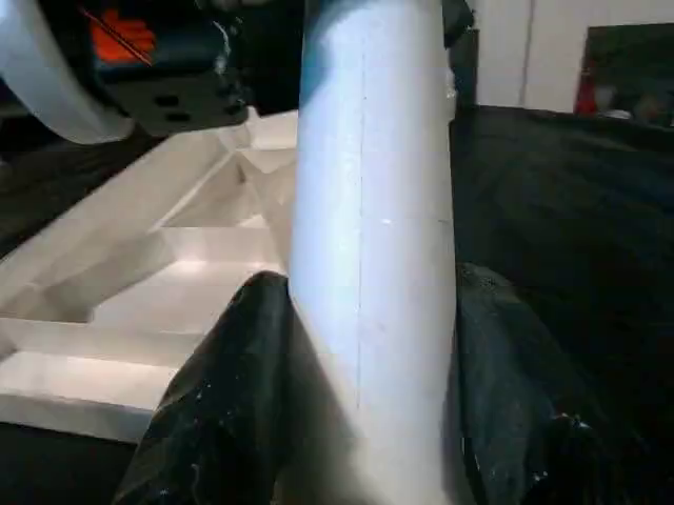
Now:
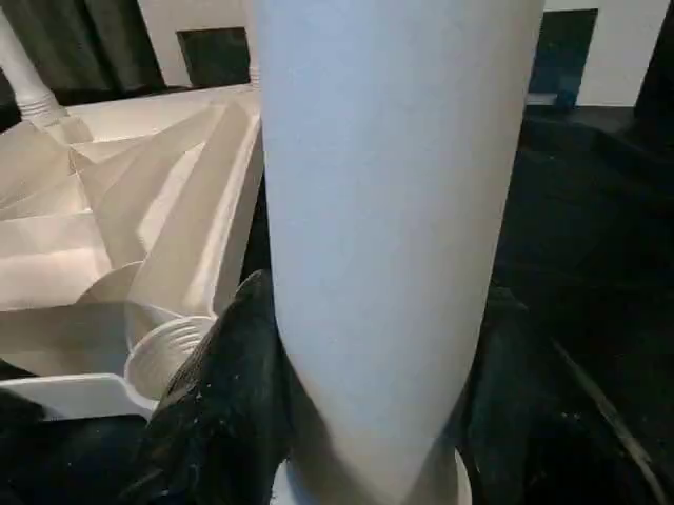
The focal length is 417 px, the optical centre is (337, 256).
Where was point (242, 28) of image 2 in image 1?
hidden
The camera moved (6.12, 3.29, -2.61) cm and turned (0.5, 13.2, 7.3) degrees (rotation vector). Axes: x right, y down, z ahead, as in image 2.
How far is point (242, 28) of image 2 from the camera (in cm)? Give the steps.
In image 1: hidden, so can't triangulate
Depth by eye ≈ 76.8 cm
